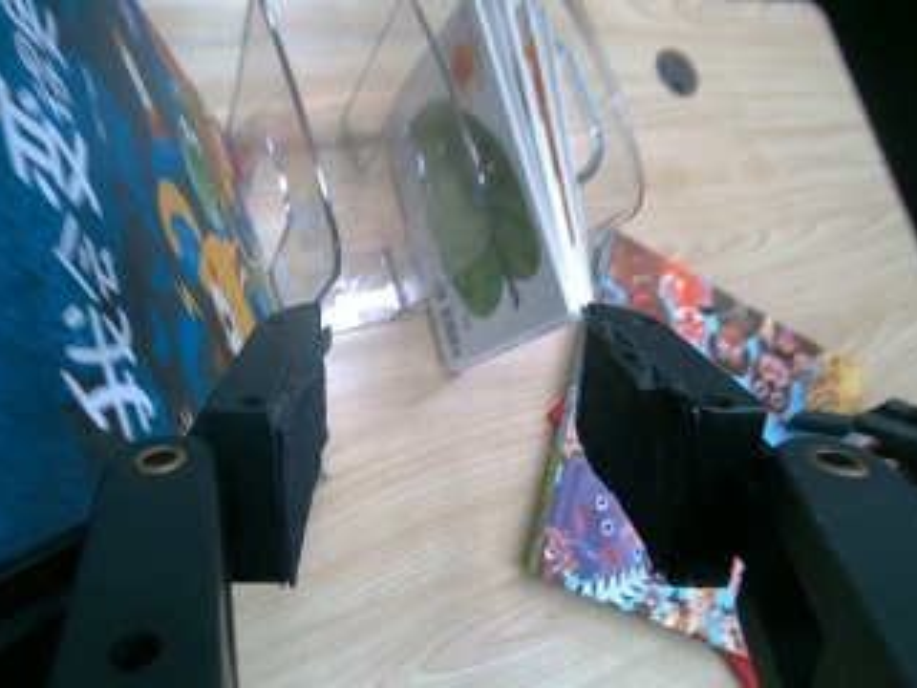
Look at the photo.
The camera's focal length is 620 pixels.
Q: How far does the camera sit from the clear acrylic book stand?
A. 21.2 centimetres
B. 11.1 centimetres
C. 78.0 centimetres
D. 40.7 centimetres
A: D
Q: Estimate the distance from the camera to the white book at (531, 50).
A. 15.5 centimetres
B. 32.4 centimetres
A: B
